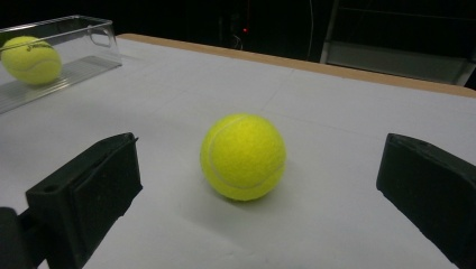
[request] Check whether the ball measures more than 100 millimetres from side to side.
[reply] no
